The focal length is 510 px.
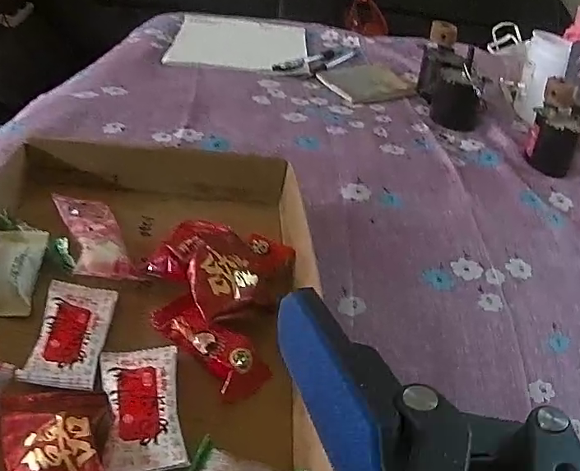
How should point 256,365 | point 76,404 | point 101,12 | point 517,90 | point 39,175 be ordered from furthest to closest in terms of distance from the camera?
point 101,12, point 517,90, point 39,175, point 256,365, point 76,404

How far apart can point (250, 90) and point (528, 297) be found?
1.231 ft

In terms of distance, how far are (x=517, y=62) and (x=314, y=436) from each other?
0.636 m

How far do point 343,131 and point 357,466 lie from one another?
45.2 centimetres

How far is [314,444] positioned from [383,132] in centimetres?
37.1

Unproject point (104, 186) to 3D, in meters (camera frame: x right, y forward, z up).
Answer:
(-0.139, 0.364, 0.037)

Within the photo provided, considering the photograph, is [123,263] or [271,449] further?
[123,263]

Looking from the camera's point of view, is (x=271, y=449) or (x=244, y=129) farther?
(x=244, y=129)

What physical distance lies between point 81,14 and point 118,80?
1.204m

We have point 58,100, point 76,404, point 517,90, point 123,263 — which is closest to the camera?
point 76,404

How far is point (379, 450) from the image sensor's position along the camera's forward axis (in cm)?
7.6

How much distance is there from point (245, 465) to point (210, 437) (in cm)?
3.3

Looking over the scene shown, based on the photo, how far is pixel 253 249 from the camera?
0.313 metres

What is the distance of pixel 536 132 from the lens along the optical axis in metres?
0.499

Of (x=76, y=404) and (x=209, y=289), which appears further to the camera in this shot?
(x=209, y=289)

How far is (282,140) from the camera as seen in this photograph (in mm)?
467

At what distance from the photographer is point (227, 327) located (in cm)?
28.1

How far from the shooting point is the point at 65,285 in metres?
0.270

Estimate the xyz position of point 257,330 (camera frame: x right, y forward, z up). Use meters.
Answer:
(-0.016, 0.284, -0.053)

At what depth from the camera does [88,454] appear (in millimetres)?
185

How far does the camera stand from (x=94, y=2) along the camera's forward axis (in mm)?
1454

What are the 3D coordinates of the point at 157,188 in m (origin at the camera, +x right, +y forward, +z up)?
(-0.099, 0.371, 0.035)

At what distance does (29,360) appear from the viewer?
0.740 ft
